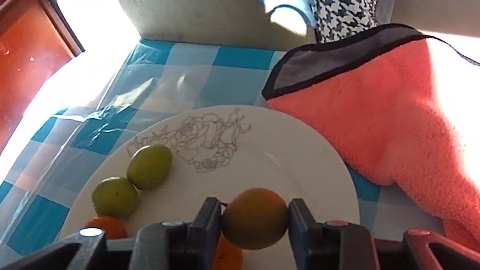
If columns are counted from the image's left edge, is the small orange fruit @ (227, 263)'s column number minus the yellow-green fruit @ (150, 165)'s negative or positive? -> positive
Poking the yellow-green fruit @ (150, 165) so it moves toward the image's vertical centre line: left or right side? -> left
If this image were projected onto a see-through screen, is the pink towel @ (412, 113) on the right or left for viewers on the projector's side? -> right
